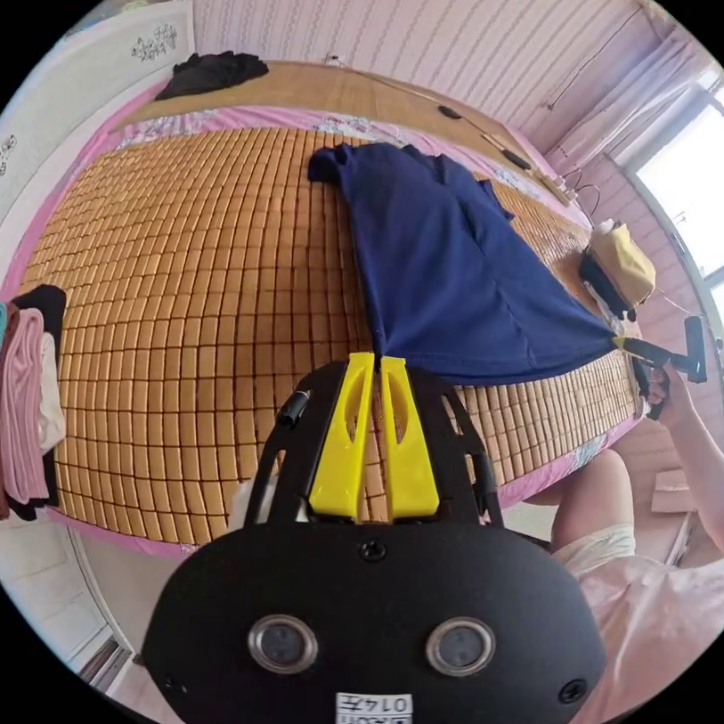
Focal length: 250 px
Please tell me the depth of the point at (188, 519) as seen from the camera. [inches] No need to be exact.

Looks like 8 inches.

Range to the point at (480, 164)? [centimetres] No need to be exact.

The point at (480, 164) sits about 59 centimetres away.

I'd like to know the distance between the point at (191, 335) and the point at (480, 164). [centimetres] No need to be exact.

Straight line: 89 centimetres.

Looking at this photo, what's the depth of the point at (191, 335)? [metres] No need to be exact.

Approximately 0.26 metres.

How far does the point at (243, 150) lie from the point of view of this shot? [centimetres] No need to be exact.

Looks like 37 centimetres.

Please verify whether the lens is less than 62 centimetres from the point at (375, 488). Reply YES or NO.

YES

